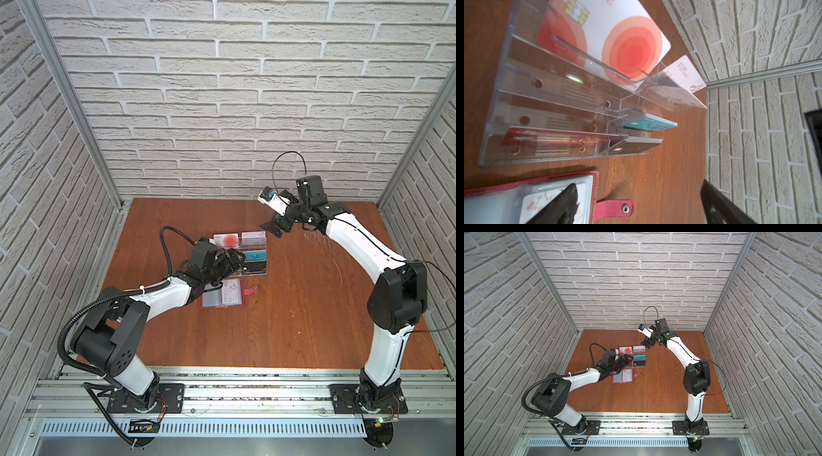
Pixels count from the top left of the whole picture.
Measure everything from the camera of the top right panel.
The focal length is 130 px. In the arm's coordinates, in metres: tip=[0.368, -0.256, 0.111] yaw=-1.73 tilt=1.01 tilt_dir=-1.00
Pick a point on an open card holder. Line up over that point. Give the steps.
Open card holder: at (493, 205)
Where the gripper would land: (578, 167)
Offset right in the image ≈ -0.069 m
Offset up in the image ≈ -0.011 m
Image right, in the arm's axes = (cos(yaw), sin(yaw)) = (cos(-1.73), sin(-1.73)) = (-0.159, -0.987)
Image up, in the arm's axes = (-sin(yaw), cos(yaw)) = (0.987, -0.159)
Move = offset right × image right + offset up × image up = -0.069 × (-0.159, -0.987) + (-0.011) × (0.987, -0.159) = (0.000, 0.070) m
New position = tip + move = (0.368, -0.256) + (0.000, 0.070) = (0.368, -0.186) m
Length of the move = √(0.000² + 0.070²) = 0.070 m
Lined up already (within 0.02 m)? 0.070 ≥ 0.02, so no
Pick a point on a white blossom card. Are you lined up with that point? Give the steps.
White blossom card: at (533, 204)
Where the gripper would land: (578, 167)
Offset right in the image ≈ -0.045 m
Offset up in the image ≈ -0.018 m
Image right, in the arm's axes = (cos(yaw), sin(yaw)) = (cos(-1.73), sin(-1.73)) = (-0.159, -0.987)
Image up, in the arm's axes = (-sin(yaw), cos(yaw)) = (0.987, -0.159)
Move = offset right × image right + offset up × image up = -0.045 × (-0.159, -0.987) + (-0.018) × (0.987, -0.159) = (-0.011, 0.047) m
New position = tip + move = (0.368, -0.256) + (-0.011, 0.047) = (0.357, -0.209) m
Length of the move = √((-0.011)² + 0.047²) = 0.048 m
Lined up (within 0.02 m)? 0.048 ≥ 0.02, so no
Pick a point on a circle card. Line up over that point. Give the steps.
Circle card: at (630, 50)
Where the gripper would land: (578, 167)
Offset right in the image ≈ -0.010 m (measured in the arm's xy plane; from this camera angle, the point appears right of the landing spot)
Offset up in the image ≈ 0.100 m
Image right, in the arm's axes = (cos(yaw), sin(yaw)) = (cos(-1.73), sin(-1.73)) = (-0.159, -0.987)
Image up, in the arm's axes = (-sin(yaw), cos(yaw)) = (0.987, -0.159)
Move = offset right × image right + offset up × image up = -0.010 × (-0.159, -0.987) + 0.100 × (0.987, -0.159) = (0.100, -0.006) m
New position = tip + move = (0.368, -0.256) + (0.100, -0.006) = (0.468, -0.262) m
Length of the move = √(0.100² + (-0.006)²) = 0.100 m
Lined up already (within 0.02 m)? 0.100 ≥ 0.02, so no
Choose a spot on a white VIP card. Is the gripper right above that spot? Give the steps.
White VIP card: at (684, 71)
Where the gripper would land: (578, 167)
Offset right in the image ≈ 0.072 m
Offset up in the image ≈ 0.110 m
Image right, in the arm's axes = (cos(yaw), sin(yaw)) = (cos(-1.73), sin(-1.73)) = (-0.159, -0.987)
Image up, in the arm's axes = (-sin(yaw), cos(yaw)) = (0.987, -0.159)
Move = offset right × image right + offset up × image up = 0.072 × (-0.159, -0.987) + 0.110 × (0.987, -0.159) = (0.097, -0.089) m
New position = tip + move = (0.368, -0.256) + (0.097, -0.089) = (0.465, -0.345) m
Length of the move = √(0.097² + (-0.089)²) = 0.132 m
Lined up (within 0.02 m)? 0.132 ≥ 0.02, so no
